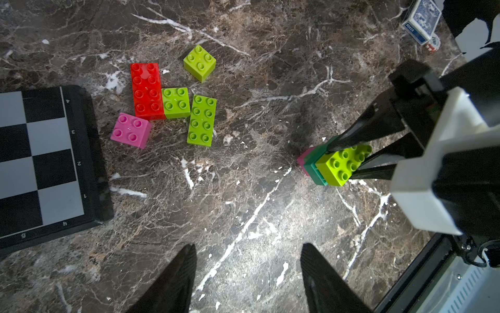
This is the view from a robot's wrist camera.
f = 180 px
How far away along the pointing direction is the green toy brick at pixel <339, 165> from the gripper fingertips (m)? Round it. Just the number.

0.10

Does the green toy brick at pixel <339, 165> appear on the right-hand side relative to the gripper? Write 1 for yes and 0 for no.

1

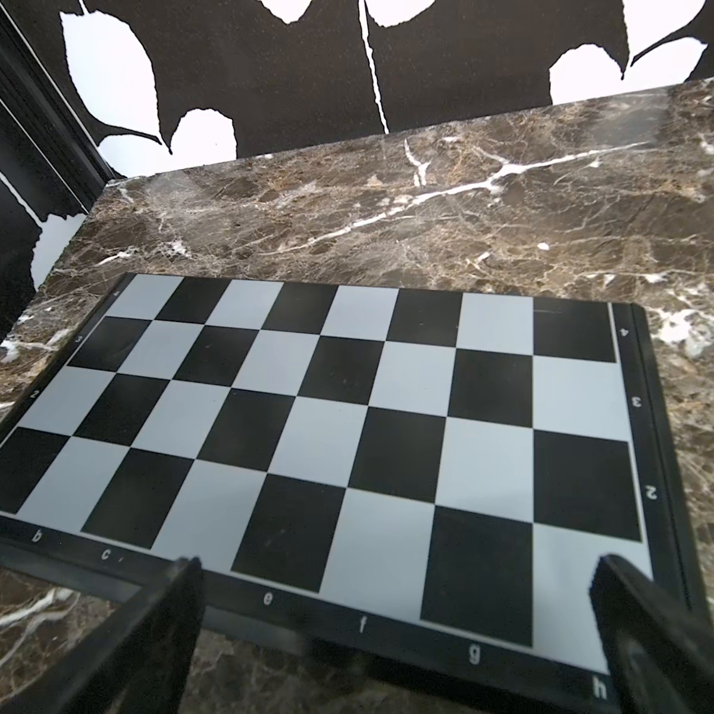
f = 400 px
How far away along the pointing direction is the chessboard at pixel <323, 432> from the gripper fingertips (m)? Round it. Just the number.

0.06

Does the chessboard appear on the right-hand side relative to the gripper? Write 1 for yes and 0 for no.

0

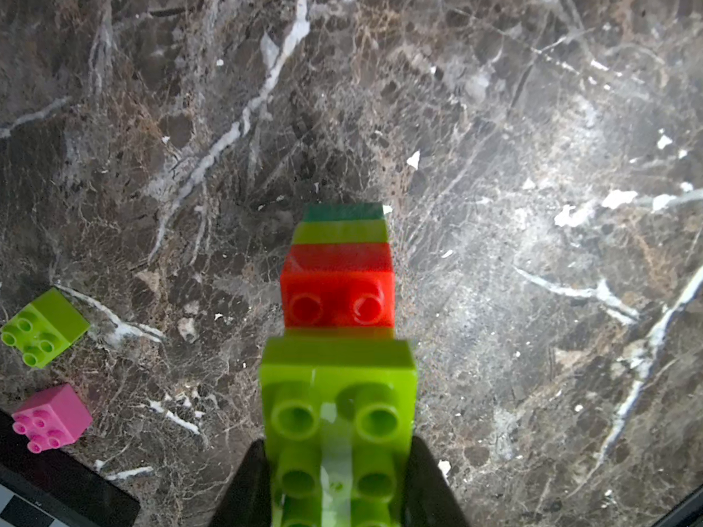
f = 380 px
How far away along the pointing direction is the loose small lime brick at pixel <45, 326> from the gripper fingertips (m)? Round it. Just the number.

0.11

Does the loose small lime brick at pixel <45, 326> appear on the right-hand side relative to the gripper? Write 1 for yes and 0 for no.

0

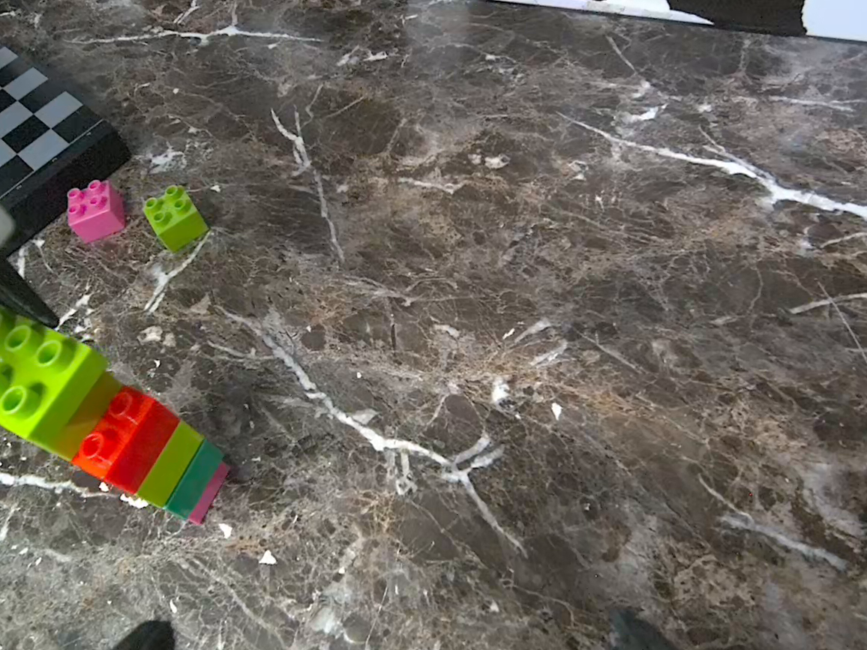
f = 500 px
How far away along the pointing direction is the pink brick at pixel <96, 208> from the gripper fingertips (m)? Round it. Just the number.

0.31

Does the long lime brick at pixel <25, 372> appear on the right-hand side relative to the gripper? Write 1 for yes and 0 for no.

0

